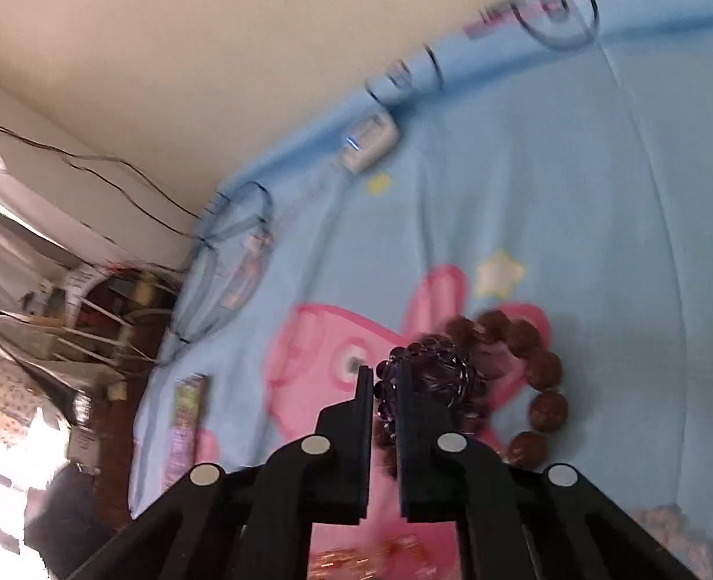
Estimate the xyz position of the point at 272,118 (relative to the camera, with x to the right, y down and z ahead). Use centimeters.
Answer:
(-11.5, -22.7, 42.8)

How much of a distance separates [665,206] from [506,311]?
0.321 feet

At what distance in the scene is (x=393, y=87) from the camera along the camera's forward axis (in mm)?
298

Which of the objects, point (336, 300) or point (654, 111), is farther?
point (336, 300)

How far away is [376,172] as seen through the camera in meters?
0.31

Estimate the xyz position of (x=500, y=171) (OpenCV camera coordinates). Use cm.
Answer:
(9.0, -7.5, 20.2)

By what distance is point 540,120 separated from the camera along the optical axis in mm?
195

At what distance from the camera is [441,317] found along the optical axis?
188 mm

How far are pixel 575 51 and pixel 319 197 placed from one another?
281 millimetres

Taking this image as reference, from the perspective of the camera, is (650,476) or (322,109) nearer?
(650,476)

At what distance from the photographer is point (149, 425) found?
46.6 cm

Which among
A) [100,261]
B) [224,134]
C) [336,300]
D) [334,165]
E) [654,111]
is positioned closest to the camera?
[654,111]

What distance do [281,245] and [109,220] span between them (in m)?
0.52

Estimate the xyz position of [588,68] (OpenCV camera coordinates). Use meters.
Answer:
(0.164, -0.162, 0.179)

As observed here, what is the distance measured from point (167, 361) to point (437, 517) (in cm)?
52.9

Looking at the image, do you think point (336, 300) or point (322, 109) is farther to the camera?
point (322, 109)

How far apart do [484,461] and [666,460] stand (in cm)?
8.7

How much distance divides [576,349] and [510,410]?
3.9 cm

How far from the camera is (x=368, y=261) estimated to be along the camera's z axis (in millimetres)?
256

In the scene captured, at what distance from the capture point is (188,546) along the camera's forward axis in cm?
4.7

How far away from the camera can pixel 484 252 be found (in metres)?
0.19

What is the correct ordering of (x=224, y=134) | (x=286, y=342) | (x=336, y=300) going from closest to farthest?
(x=336, y=300), (x=286, y=342), (x=224, y=134)

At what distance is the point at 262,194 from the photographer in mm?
495
